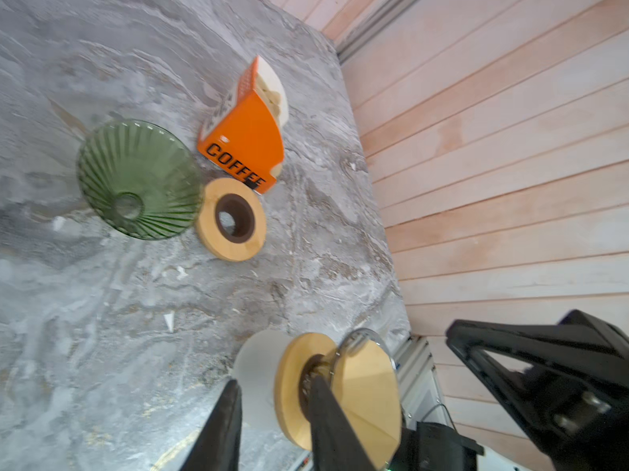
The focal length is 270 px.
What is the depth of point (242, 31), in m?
0.46
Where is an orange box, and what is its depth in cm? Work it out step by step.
Position in the image: (239, 136)
Edge pixels: (223, 99), (283, 145)
Size in pixels = sqrt((283 - 223)^2 + (145 - 99)^2) = 76 px
True size: about 8.3 cm
Depth = focal length * true size / size in pixels = 270 * 8.3 / 76 = 29.5 cm
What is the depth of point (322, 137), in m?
0.56
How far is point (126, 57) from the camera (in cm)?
31.1
